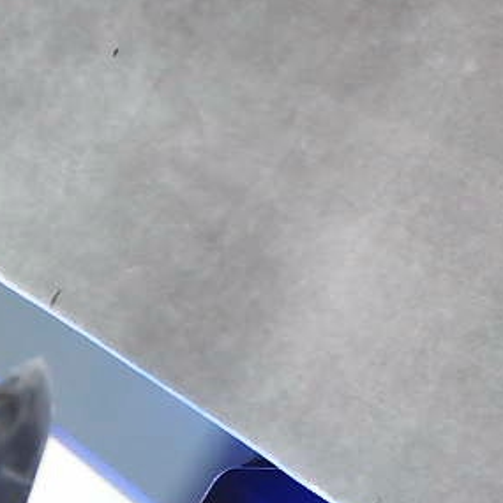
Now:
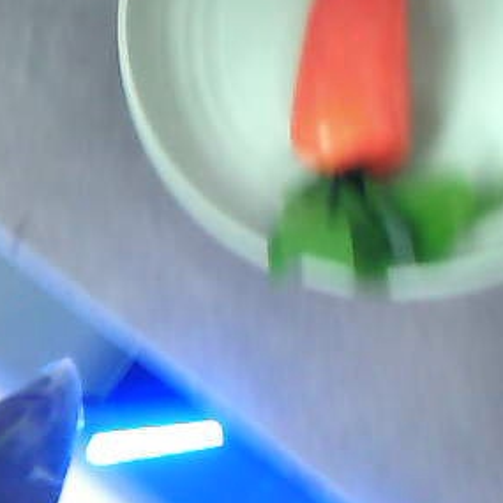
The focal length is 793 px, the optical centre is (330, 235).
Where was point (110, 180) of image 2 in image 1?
[115, 251]
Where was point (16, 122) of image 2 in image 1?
[56, 224]
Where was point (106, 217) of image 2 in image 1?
[113, 276]
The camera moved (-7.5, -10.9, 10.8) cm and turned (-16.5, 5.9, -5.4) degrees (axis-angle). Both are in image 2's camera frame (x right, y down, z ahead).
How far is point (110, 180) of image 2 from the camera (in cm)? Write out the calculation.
Match in image 1: (115, 251)
Lens distortion: small
Corrected for the turn = (115, 251) rotated by (16.5, -5.9, 5.4) degrees = (24, -13)
Parallax in y = -13 - 180 = -193 px
Pixels from centre = -13 - 235 = -248 px
Depth = (focal length × move down - pixels from centre × move ahead) / parallax = (793 × (-10.9) - (-248) × 10.8) / (-193) = (-8643.7 - (-2678.4)) / (-193) = -5965.3 / (-193) = 30.9 cm
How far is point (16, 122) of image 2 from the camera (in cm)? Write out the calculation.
Match in image 1: (56, 224)
Lens distortion: small
Corrected for the turn = (56, 224) rotated by (16.5, -5.9, 5.4) degrees = (-43, -51)
Parallax in y = -51 - 122 = -173 px
Pixels from centre = -51 - 235 = -286 px
Depth = (focal length × move down - pixels from centre × move ahead) / parallax = (793 × (-10.9) - (-286) × 10.8) / (-173) = (-8643.7 - (-3088.8)) / (-173) = -5554.9 / (-173) = 32.1 cm
